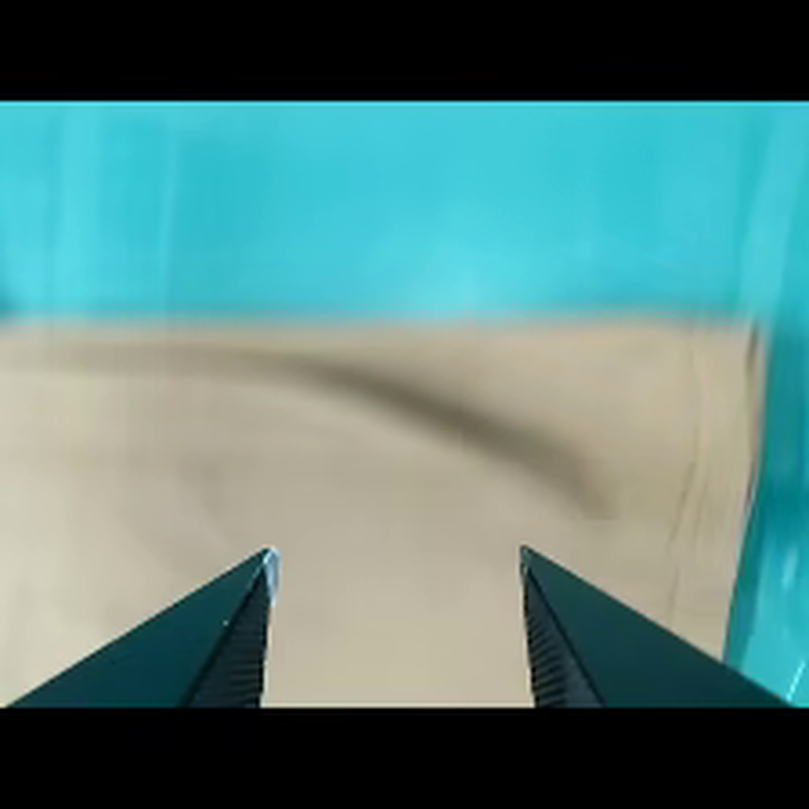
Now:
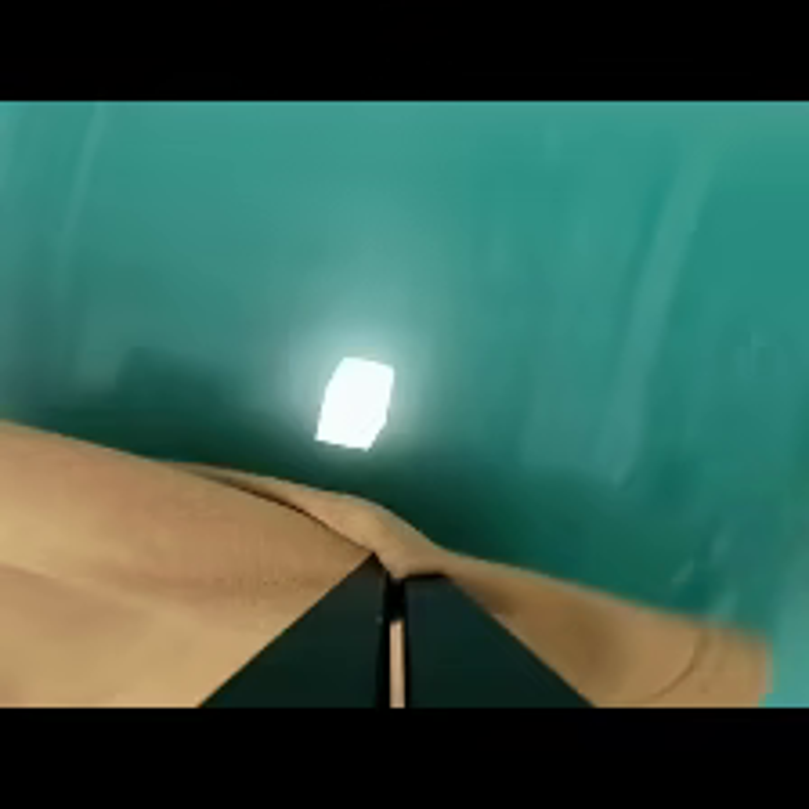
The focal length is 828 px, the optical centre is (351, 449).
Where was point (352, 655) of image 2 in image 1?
on the gripper
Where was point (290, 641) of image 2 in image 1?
on the gripper
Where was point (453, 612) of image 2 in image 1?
on the gripper
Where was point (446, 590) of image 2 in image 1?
on the gripper
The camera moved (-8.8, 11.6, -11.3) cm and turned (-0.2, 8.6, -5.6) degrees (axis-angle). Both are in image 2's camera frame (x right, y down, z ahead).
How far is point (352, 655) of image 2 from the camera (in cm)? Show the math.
Same point in image 1: it moves with the camera, so can't triangulate
Estimated depth ~ 11.9 cm
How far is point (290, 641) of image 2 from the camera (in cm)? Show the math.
Same point in image 1: it moves with the camera, so can't triangulate
Estimated depth ~ 12.2 cm
